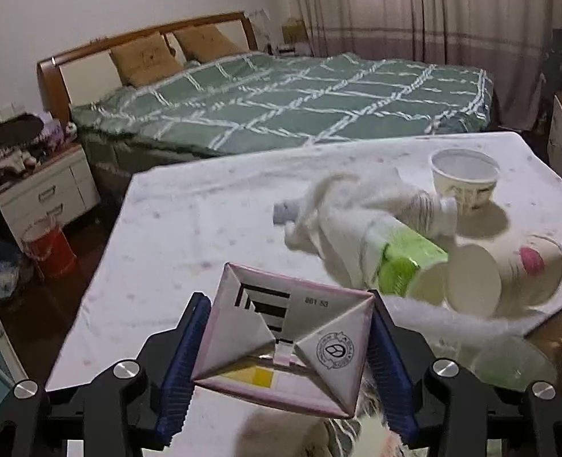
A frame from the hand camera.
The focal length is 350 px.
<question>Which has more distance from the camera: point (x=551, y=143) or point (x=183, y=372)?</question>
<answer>Point (x=551, y=143)</answer>
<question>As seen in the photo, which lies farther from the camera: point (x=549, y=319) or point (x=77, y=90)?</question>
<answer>Point (x=77, y=90)</answer>
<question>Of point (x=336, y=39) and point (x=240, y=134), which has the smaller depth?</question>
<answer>Point (x=240, y=134)</answer>
